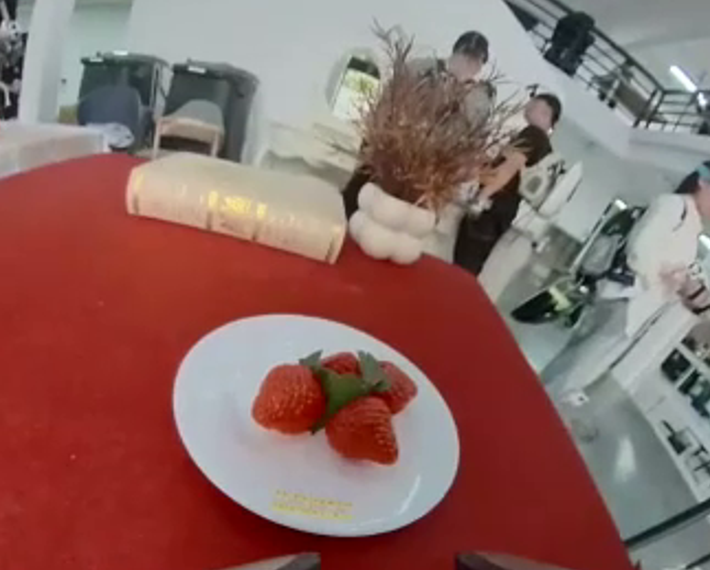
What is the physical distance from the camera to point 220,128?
201.5 centimetres

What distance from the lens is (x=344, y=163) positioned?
9.223ft

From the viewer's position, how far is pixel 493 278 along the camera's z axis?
3113 millimetres

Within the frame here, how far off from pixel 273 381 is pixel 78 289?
0.541ft

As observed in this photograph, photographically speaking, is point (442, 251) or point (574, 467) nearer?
point (574, 467)

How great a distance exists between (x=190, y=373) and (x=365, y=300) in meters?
0.19

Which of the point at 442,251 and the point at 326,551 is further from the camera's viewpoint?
the point at 442,251

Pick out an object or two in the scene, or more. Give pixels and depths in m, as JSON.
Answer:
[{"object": "plate", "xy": [317, 423], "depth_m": 0.136}]

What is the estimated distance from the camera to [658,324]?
2.58 metres

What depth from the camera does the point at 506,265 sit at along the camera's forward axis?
3.03 m

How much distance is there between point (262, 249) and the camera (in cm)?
33.5

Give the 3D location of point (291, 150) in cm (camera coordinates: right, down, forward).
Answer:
(-51.1, -109.6, 277.3)

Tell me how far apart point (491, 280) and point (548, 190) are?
4.563 ft

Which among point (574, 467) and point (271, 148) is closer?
point (574, 467)

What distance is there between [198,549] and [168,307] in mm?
158

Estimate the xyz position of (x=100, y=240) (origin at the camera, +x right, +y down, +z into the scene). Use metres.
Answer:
(-0.212, -0.049, 0.257)

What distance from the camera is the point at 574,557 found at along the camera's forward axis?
121mm

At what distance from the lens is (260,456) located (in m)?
0.12
